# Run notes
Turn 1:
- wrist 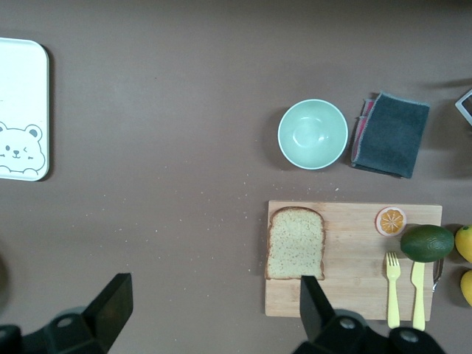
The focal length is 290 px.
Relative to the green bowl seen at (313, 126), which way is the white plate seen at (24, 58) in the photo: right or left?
left

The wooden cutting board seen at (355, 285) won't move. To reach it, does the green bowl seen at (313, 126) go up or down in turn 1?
down

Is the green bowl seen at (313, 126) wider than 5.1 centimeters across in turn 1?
yes

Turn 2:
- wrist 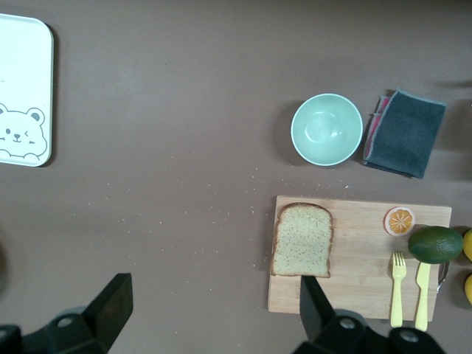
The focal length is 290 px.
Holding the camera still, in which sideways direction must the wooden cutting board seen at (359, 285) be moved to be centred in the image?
left

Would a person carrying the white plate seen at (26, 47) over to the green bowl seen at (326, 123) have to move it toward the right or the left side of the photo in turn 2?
right

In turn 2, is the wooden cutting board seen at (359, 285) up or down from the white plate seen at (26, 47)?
down

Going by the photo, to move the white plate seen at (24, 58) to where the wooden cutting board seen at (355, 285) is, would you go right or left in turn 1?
right

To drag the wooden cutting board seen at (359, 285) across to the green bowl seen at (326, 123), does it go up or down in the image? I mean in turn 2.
up

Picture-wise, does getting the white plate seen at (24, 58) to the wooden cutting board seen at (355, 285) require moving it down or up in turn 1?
down

